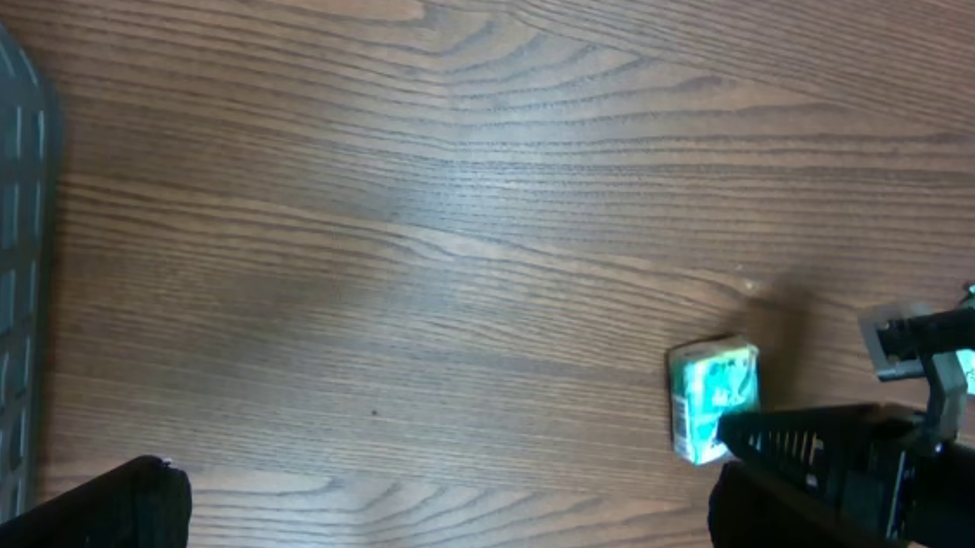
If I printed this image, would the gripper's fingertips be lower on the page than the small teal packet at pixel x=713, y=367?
Yes.

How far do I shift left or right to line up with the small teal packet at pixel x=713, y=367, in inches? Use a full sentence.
Lining my fingers up with the small teal packet at pixel x=713, y=367 takes a sideways move of 6.6 in right.

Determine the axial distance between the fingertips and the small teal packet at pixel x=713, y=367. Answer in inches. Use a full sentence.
Along where the gripper points, the separation between its tips and the small teal packet at pixel x=713, y=367 is 8.7 in.

